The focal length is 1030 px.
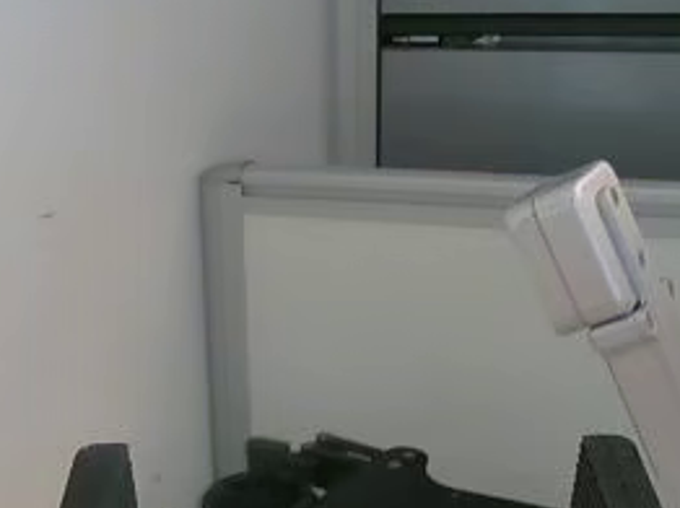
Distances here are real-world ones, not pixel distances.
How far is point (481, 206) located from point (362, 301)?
4.23 inches

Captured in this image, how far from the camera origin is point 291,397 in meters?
0.750

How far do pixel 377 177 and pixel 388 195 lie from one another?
1.5cm

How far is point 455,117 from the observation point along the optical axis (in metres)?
1.045

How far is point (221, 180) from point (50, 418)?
22.5 centimetres

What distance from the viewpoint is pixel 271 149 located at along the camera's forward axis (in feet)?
2.900

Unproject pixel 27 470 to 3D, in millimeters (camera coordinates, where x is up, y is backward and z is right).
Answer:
(-122, -565, -177)

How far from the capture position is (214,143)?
767 millimetres

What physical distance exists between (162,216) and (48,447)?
180mm

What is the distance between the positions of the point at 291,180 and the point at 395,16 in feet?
1.241

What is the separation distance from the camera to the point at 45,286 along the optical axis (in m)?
0.564

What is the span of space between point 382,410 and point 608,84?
0.445m

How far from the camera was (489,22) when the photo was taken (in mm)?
1022

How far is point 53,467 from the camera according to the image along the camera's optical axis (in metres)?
0.589

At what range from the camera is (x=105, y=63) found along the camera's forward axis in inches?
23.65

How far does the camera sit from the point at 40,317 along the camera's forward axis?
564 millimetres

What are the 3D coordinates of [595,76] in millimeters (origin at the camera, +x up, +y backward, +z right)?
(167, -1006, 243)

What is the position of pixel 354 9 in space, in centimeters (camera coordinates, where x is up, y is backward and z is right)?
(23.0, -100.9, 1.3)
